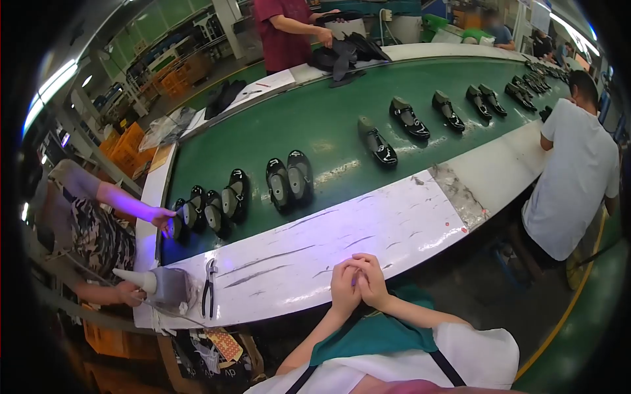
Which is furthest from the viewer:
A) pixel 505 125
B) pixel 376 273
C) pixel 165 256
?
pixel 505 125

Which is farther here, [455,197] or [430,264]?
[430,264]

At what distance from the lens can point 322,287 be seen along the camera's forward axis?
465 mm

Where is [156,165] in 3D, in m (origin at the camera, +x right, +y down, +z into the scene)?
(-1.121, -0.187, 0.942)

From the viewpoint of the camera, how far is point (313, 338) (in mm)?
383

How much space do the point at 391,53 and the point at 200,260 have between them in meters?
1.613

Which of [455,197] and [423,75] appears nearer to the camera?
[455,197]

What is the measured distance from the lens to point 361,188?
2.147ft

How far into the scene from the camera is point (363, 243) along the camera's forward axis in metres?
0.509

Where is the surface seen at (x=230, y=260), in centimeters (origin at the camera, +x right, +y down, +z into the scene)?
(-29.9, 20.3, 53.6)

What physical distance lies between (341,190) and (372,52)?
1005 millimetres

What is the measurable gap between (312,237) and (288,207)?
0.170 metres

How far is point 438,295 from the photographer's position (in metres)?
1.027

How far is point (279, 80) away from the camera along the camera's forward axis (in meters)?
1.095

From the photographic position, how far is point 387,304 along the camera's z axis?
38.4 centimetres

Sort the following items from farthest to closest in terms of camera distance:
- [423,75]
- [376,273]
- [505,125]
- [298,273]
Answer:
[423,75], [505,125], [298,273], [376,273]

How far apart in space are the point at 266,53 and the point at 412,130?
114.9 cm

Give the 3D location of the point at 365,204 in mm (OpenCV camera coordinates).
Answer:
(103, 28, 562)

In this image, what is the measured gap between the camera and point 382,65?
1.070 metres

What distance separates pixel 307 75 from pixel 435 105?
29.74 inches

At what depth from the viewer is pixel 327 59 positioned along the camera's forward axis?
1.090 m

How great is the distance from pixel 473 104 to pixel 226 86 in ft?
4.974

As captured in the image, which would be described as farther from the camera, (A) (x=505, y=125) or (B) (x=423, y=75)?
(B) (x=423, y=75)
